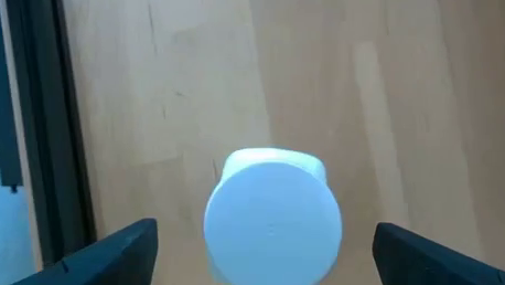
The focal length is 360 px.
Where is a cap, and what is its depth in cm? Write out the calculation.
Pixel: (272, 222)
Endpoints: (204, 213), (342, 232)
Apparent span = sqrt((342 - 204)**2 + (232 - 213)**2) = 139 px
Actual span ~ 3.8 cm
Distance from the camera = focal length * actual span / apparent span = 360 * 3.8 / 139 = 9.8 cm
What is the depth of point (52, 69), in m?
0.188
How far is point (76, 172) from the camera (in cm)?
19.2
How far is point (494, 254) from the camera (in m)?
0.170
